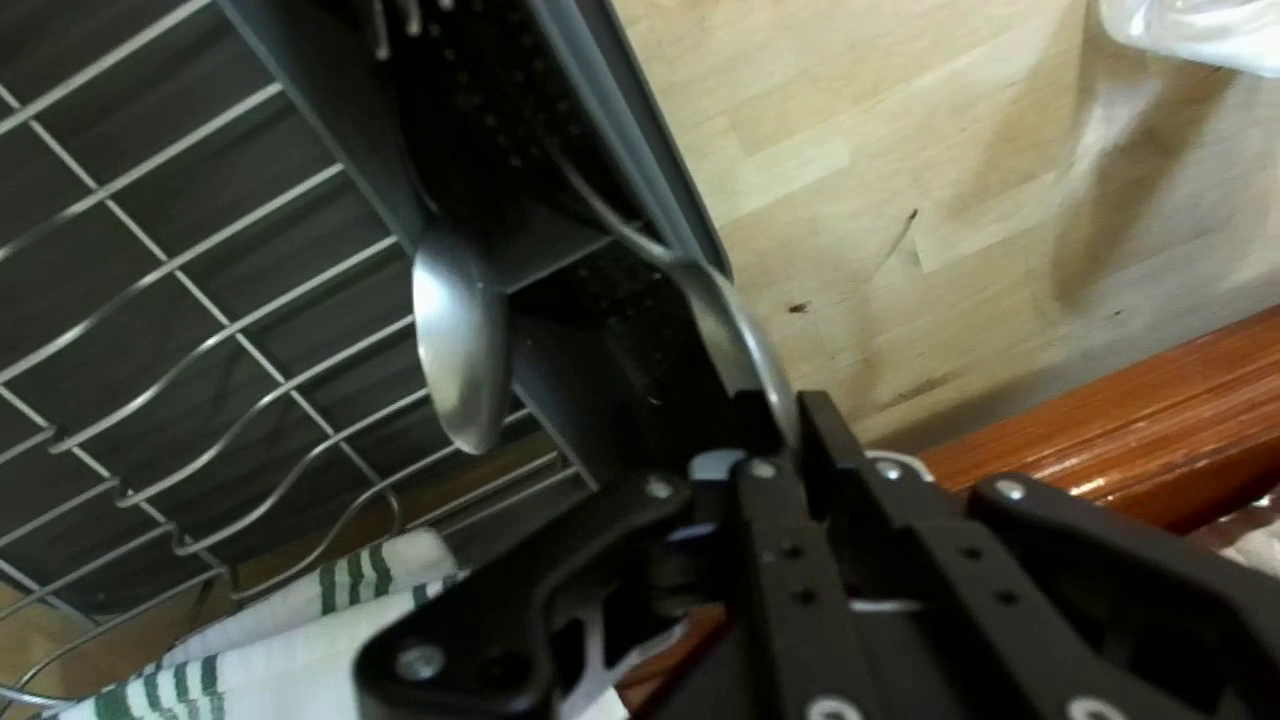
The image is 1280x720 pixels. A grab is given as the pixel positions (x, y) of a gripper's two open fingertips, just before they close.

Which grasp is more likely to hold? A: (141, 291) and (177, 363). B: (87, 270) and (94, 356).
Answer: B

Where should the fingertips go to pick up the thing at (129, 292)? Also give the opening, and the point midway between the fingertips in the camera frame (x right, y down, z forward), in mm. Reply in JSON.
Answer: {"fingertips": [[69, 284], [129, 339]], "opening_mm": 26, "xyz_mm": [-200, -18, 269]}

